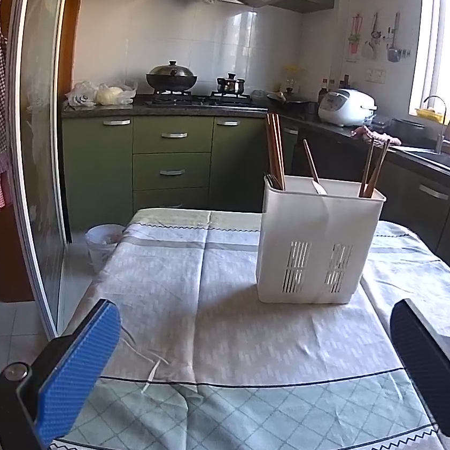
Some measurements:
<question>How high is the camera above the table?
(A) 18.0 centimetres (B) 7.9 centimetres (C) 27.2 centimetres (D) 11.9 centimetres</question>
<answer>C</answer>
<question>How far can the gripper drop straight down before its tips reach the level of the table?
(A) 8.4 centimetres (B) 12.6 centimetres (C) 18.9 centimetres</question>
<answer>C</answer>
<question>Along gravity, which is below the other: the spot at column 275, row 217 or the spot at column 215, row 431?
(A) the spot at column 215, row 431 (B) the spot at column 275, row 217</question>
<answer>A</answer>
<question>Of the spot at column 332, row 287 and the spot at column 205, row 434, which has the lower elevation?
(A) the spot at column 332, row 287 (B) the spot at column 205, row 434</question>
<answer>B</answer>
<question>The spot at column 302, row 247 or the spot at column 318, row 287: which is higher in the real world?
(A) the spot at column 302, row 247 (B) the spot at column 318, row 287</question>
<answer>A</answer>
